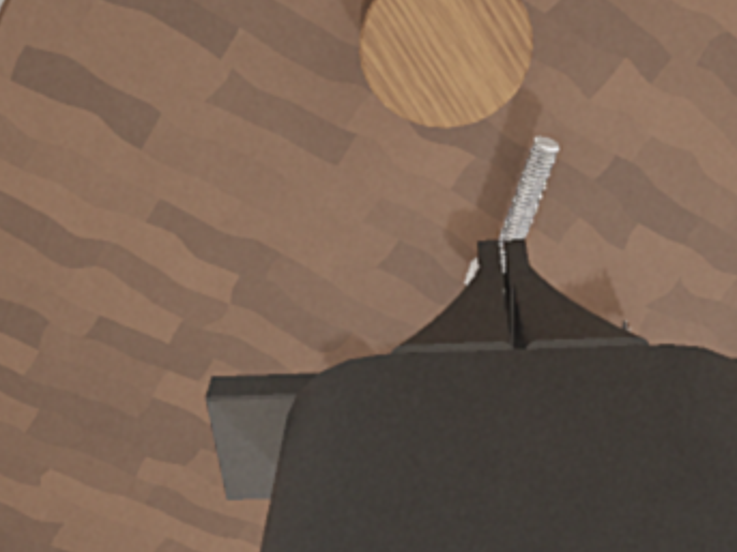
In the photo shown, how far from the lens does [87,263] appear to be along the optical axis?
11.72 inches

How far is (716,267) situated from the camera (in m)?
0.299

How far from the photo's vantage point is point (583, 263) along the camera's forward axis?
0.979 ft

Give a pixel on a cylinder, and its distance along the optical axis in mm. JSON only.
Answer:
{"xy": [443, 33], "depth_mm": 226}

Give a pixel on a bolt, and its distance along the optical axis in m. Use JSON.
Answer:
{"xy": [527, 194], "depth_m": 0.269}

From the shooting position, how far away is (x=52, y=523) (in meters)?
0.362

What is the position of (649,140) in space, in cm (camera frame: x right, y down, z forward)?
(8.7, -4.2, 27.3)

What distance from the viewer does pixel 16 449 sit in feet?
1.121

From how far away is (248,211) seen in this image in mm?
287

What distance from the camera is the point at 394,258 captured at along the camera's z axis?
297 mm

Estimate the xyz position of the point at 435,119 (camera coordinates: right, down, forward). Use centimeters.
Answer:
(1.8, -4.2, 23.9)

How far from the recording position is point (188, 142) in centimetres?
27.4

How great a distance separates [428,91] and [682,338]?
0.143 m
